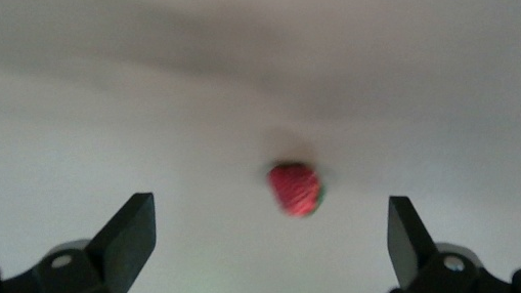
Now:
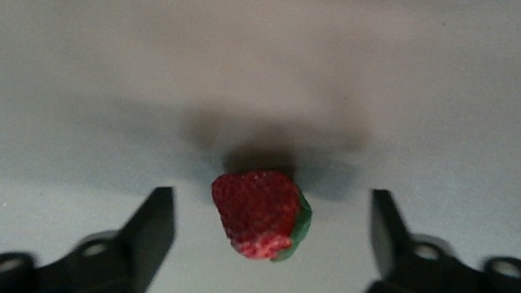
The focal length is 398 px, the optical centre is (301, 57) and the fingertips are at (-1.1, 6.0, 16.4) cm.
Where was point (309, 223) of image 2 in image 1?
[326, 194]
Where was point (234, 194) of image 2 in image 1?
[283, 181]
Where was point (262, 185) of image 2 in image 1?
[298, 176]
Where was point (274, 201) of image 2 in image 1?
[306, 185]
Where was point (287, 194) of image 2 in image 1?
[313, 180]
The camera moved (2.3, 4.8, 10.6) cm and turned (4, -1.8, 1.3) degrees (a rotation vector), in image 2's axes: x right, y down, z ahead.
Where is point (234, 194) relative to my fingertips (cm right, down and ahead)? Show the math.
Same point in image 1: (283, 181)
Lens distortion: small
Without the rotation = (283, 181) rotated by (-4, 1.8, -1.3) degrees = (298, 212)
Disparity in x = 298 - 234 = 64 px
Pixels from centre = 298 - 301 = -3 px
Depth = (focal length * move right - pixels from centre * move ahead) / disparity = (398 * 2.3 - (-3) * 10.6) / 64 = (915.4 - (-31.8)) / 64 = 947.2 / 64 = 14.8 cm
Right of the camera = (x - centre x) * depth / focal length = (234 - 301) * 14.8 / 398 = -2.5 cm
Down from the camera = (y - centre y) * depth / focal length = (194 - 57) * 14.8 / 398 = 5.1 cm
Offset = (right, down, depth) - fingertips = (-2.5, 5.1, 14.8) - (-1.1, 6.0, 16.4) = (-1.4, -0.9, -1.6) cm
Between the fingers? maybe
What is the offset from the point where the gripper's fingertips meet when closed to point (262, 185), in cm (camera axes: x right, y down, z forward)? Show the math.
Same point in image 1: (298, 176)
Lens distortion: small
Without the rotation = (298, 176) rotated by (-4, 1.8, -1.3) degrees = (314, 207)
Disparity in x = 314 - 262 = 52 px
Pixels from centre = 314 - 301 = 13 px
Depth = (focal length * move right - pixels from centre * move ahead) / disparity = (398 * 2.3 - 13 * 10.6) / 52 = (915.4 - 137.8) / 52 = 777.6 / 52 = 15.0 cm
Right of the camera = (x - centre x) * depth / focal length = (262 - 301) * 15.0 / 398 = -1.5 cm
Down from the camera = (y - centre y) * depth / focal length = (185 - 57) * 15.0 / 398 = 4.8 cm
Offset = (right, down, depth) - fingertips = (-1.5, 4.8, 15.0) - (-1.1, 6.0, 16.4) = (-0.4, -1.2, -1.4) cm
Between the fingers? maybe
